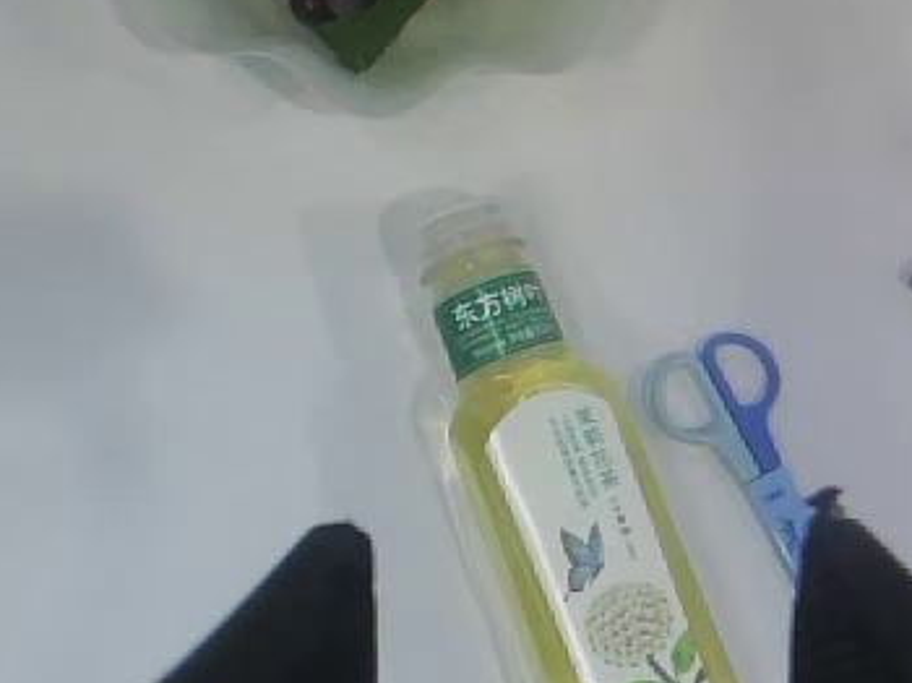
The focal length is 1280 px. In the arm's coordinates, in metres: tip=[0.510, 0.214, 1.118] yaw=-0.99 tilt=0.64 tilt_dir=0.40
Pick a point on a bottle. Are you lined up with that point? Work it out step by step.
Bottle: at (577, 540)
Going straight down, the gripper lands at: (437, 618)
Error right in the picture ≈ 0.042 m
Error up in the picture ≈ 0.024 m
Picture right, in the arm's axes = (cos(yaw), sin(yaw)) = (cos(-0.99), sin(-0.99)) = (0.549, -0.836)
Picture up, in the arm's axes = (-sin(yaw), cos(yaw)) = (0.836, 0.549)
Move = error right · picture right + error up · picture up = 0.042 · (0.549, -0.836) + 0.024 · (0.836, 0.549) = (0.043, -0.022) m
Target = tip + move = (0.510, 0.214) + (0.043, -0.022) = (0.553, 0.192) m
Distance to move = √(0.043² + (-0.022)²) = 0.048 m
Lined up (within 0.02 m)? 0.048 ≥ 0.02, so no
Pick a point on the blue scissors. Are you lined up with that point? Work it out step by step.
Blue scissors: at (733, 423)
Going straight down, the gripper lands at: (437, 618)
Error right in the picture ≈ 0.110 m
Error up in the picture ≈ 0.073 m
Picture right, in the arm's axes = (cos(yaw), sin(yaw)) = (cos(-0.99), sin(-0.99)) = (0.549, -0.836)
Picture up, in the arm's axes = (-sin(yaw), cos(yaw)) = (0.836, 0.549)
Move = error right · picture right + error up · picture up = 0.110 · (0.549, -0.836) + 0.073 · (0.836, 0.549) = (0.121, -0.052) m
Target = tip + move = (0.510, 0.214) + (0.121, -0.052) = (0.631, 0.162) m
Distance to move = √(0.121² + (-0.052)²) = 0.132 m
Lined up (within 0.02 m)? 0.132 ≥ 0.02, so no
